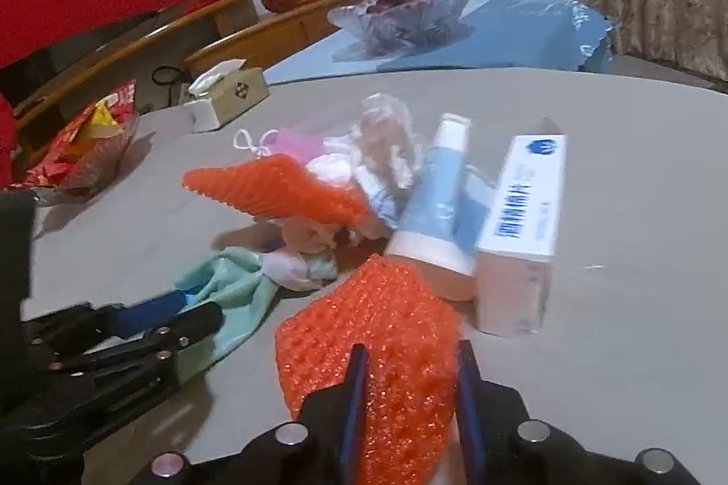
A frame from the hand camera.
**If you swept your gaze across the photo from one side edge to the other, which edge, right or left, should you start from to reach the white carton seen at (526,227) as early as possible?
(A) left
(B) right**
B

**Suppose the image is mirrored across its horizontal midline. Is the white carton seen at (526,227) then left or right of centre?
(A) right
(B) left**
A

